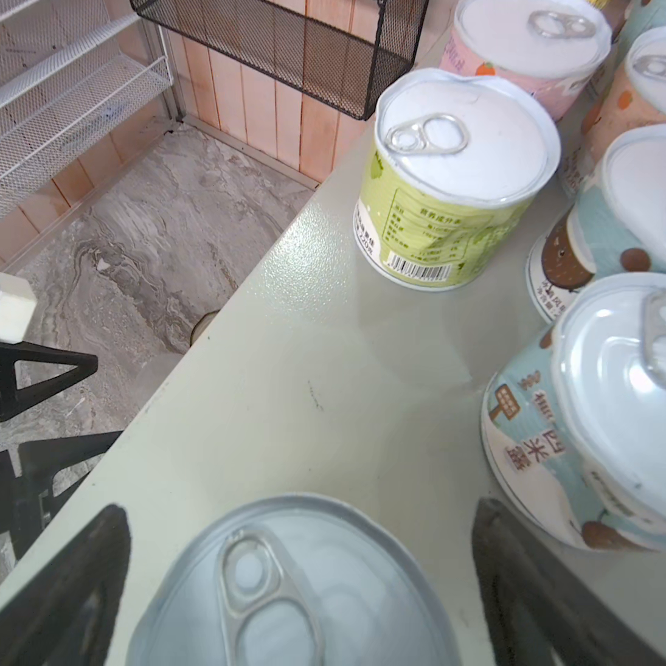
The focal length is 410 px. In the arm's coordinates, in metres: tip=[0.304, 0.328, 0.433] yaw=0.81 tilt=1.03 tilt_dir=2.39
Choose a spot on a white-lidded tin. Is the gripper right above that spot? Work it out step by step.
White-lidded tin: at (665, 431)
Where the gripper would land: (289, 530)
Error right in the image ≈ 0.104 m
Error up in the image ≈ 0.021 m
Image right, in the arm's axes = (cos(yaw), sin(yaw)) = (cos(0.81), sin(0.81)) = (0.689, 0.724)
Image up, in the arm's axes = (-sin(yaw), cos(yaw)) = (-0.724, 0.689)
Move = error right · image right + error up · image up = 0.104 · (0.689, 0.724) + 0.021 · (-0.724, 0.689) = (0.056, 0.090) m
New position = tip + move = (0.304, 0.328) + (0.056, 0.090) = (0.360, 0.418) m
Length of the move = √(0.056² + 0.090²) = 0.106 m
Lined up (within 0.02 m)? 0.106 ≥ 0.02, so no
